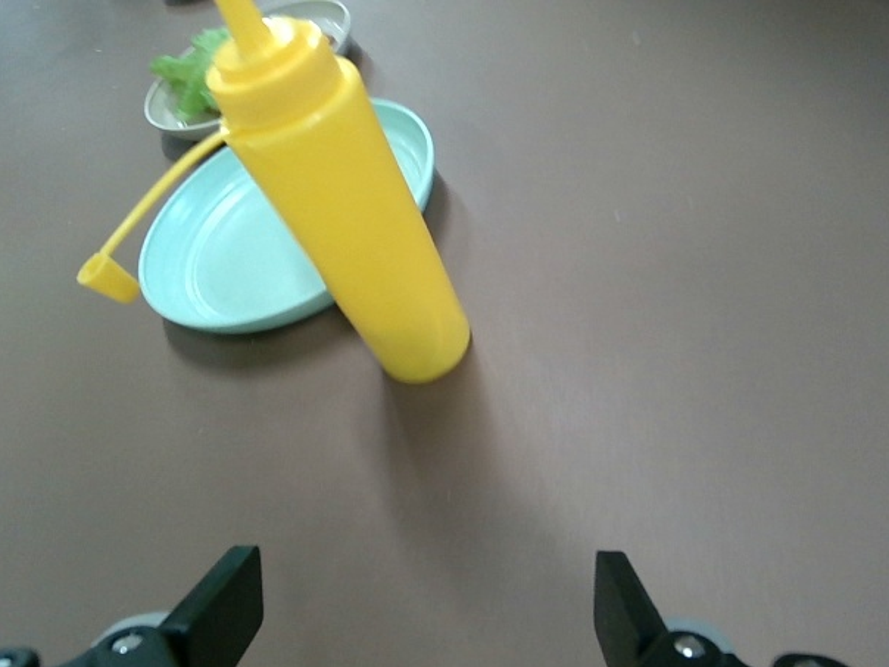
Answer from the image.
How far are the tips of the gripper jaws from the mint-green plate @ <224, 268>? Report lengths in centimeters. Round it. 27 cm
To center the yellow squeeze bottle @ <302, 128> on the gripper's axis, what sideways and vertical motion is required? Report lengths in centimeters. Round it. left 4 cm, up 12 cm
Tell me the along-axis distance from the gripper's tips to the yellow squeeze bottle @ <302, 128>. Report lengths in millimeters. 16 mm
